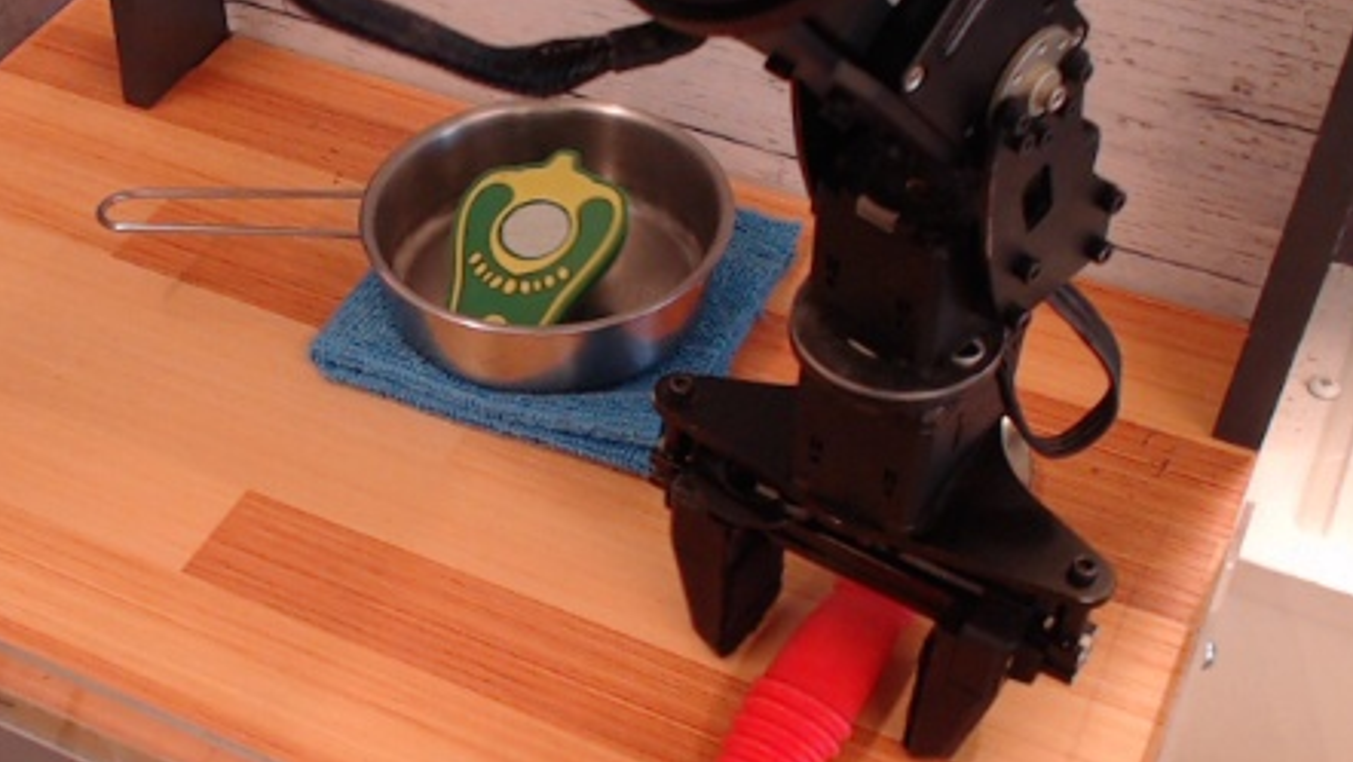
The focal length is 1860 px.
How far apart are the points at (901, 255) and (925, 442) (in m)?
0.045
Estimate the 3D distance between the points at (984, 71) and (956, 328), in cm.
6.5
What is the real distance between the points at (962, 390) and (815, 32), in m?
0.101
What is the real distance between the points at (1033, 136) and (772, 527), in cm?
13.1
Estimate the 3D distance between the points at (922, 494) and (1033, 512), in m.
0.027
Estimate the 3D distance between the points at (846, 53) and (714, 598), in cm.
18.0
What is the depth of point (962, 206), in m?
0.317
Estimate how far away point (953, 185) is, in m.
0.321
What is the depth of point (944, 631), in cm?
37.5
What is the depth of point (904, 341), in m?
0.331
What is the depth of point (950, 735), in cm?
39.5
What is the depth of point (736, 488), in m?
0.403
